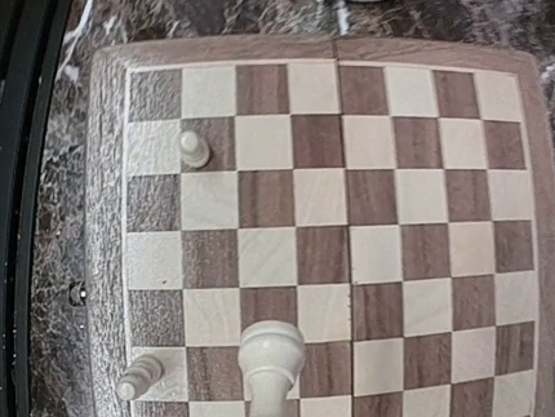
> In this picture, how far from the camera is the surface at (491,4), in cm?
29
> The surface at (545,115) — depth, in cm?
25
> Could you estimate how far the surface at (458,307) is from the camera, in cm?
23
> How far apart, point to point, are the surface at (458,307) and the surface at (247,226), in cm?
13
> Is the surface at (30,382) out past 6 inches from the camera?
Yes
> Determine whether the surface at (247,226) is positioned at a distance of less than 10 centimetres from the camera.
No
